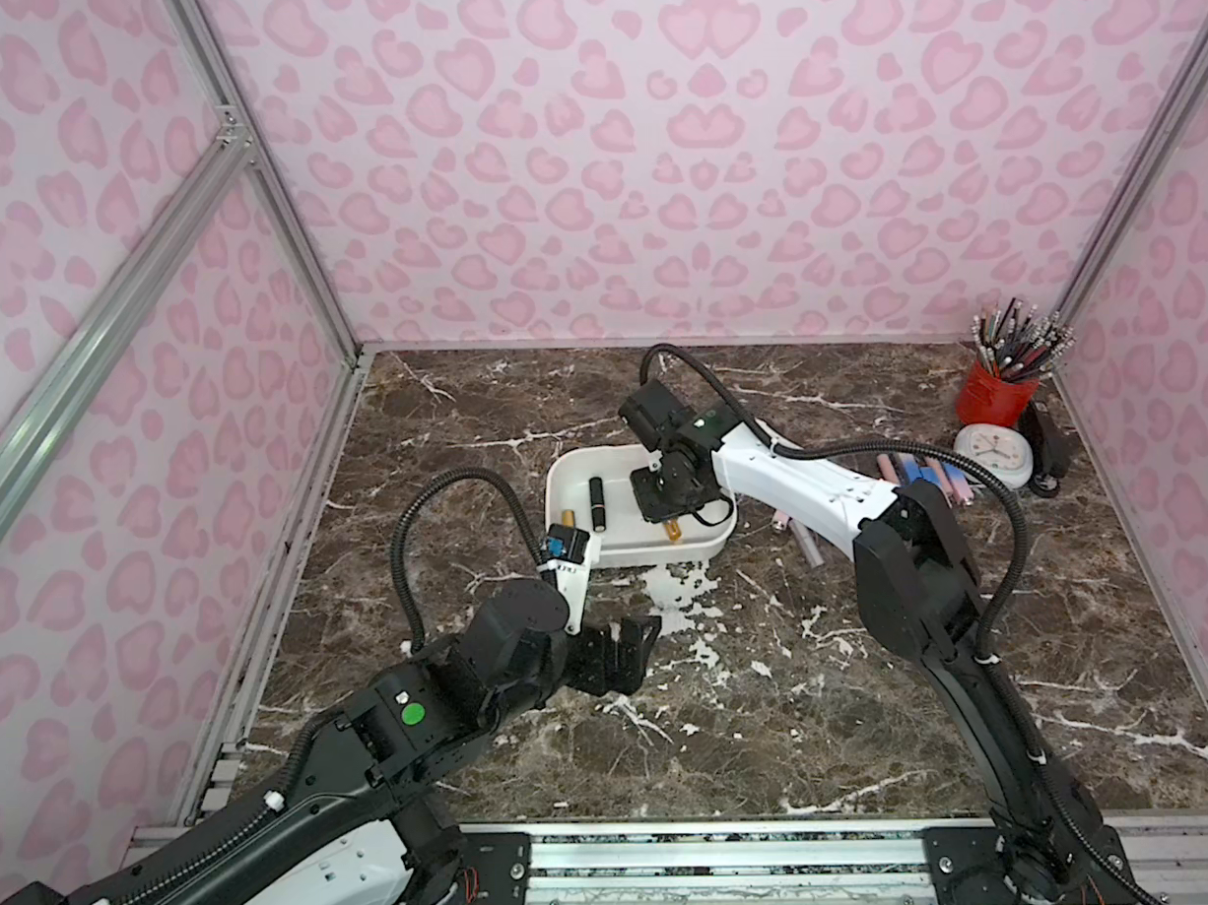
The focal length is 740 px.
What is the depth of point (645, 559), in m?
0.957
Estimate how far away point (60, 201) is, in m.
0.700
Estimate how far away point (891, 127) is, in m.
0.993
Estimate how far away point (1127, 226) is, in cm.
107.0
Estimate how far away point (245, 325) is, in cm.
100.0
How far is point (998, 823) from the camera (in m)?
0.680
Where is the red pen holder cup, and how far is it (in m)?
(982, 398), 1.061 m
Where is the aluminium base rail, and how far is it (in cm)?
(1178, 872), 75.7 cm
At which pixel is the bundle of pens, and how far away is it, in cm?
(1014, 343), 104.9 cm
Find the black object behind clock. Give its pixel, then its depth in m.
(1051, 446), 1.042 m
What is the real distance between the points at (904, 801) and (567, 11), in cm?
98.0
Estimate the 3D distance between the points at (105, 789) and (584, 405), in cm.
72.1
